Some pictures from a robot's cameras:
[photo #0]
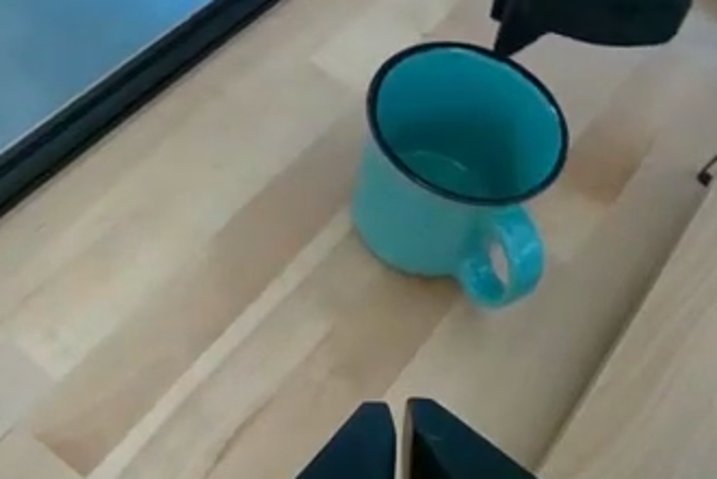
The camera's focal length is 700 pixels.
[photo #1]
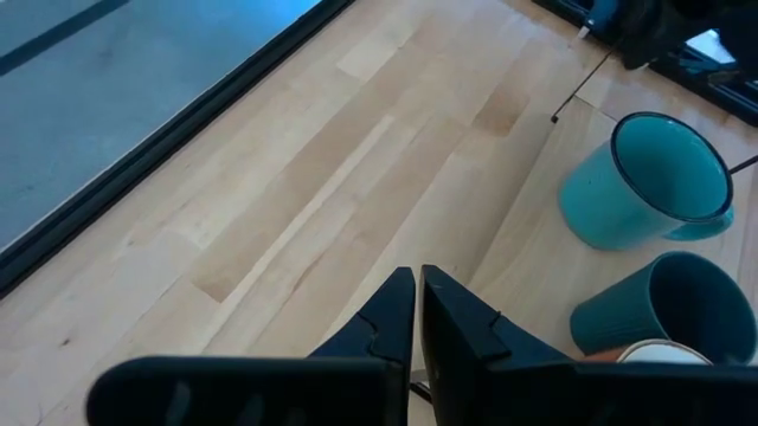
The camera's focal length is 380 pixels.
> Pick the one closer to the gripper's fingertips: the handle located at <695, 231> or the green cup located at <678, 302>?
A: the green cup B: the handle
A: the green cup
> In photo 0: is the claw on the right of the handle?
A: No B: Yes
A: No
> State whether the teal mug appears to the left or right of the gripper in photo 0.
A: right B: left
A: right
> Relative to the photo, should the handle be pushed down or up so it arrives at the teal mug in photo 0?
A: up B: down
A: up
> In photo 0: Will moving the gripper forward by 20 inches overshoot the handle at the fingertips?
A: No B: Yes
B: Yes
